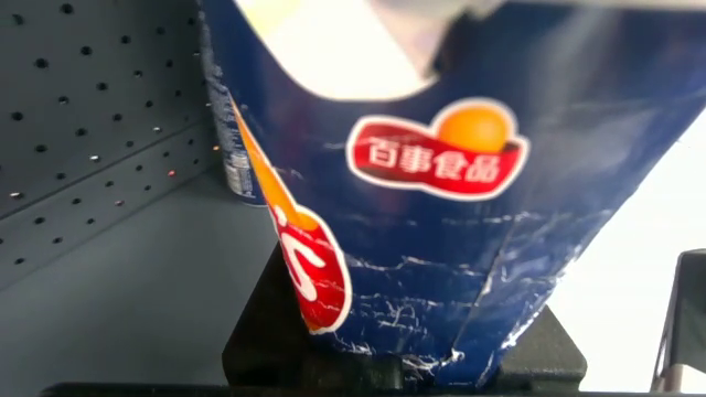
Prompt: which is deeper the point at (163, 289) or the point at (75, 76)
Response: the point at (163, 289)

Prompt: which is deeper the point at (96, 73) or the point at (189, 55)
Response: the point at (189, 55)

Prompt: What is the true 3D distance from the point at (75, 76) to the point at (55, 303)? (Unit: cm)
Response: roughly 14.0 centimeters

